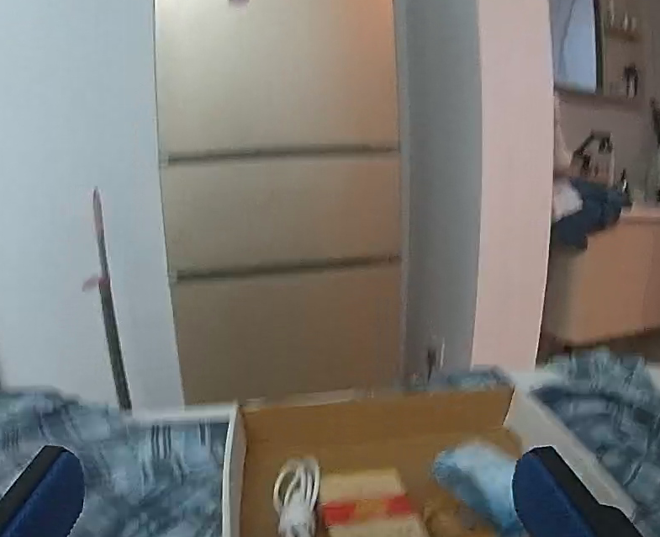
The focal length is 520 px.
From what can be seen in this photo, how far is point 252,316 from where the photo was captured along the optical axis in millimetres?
1114

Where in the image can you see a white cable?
(295,509)

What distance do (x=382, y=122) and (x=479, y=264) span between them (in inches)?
18.65

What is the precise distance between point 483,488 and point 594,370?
30.3 cm

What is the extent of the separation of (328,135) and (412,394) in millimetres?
773

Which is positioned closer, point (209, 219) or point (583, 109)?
point (209, 219)

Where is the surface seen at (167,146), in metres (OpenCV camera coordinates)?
(-0.326, -0.250, 0.995)

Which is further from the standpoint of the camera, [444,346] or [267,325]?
[444,346]

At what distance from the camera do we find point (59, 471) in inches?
3.49

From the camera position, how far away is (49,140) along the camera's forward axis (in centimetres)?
136.5

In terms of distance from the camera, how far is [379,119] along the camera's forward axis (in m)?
1.095

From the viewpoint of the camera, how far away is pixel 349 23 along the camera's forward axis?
1.033 meters

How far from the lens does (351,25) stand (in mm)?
1035

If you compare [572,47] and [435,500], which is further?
[572,47]

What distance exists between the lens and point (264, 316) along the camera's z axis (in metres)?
1.120

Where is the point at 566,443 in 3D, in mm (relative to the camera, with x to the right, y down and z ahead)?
(173, 124, 332)

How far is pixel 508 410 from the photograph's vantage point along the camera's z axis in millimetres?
419

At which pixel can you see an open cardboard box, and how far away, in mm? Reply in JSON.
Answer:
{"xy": [384, 430], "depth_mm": 403}

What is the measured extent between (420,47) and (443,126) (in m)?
0.288
